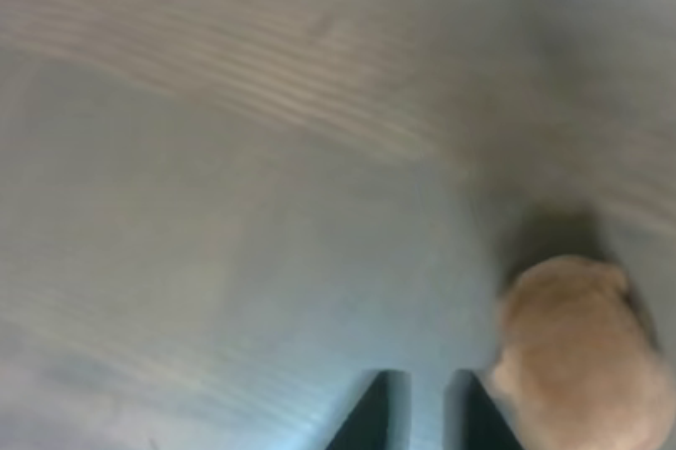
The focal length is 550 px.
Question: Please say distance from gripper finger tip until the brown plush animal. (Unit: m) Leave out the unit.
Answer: 0.178

